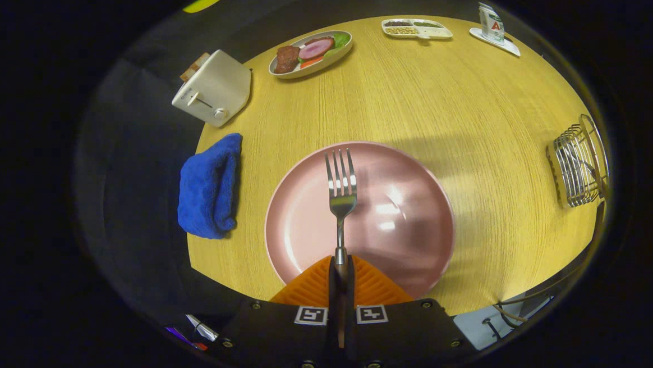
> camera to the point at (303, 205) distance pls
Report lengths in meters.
0.211
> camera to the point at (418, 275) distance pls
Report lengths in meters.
0.135
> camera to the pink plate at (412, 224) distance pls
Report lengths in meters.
0.155
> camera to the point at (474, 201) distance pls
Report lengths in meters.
0.136
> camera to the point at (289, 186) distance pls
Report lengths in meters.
0.211
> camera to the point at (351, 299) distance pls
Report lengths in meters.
0.079
